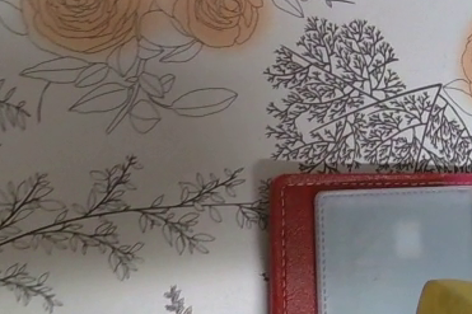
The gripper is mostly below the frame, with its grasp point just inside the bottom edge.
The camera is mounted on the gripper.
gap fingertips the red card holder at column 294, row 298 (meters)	0.066
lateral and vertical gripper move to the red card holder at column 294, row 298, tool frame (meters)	right by 0.036, then down by 0.038
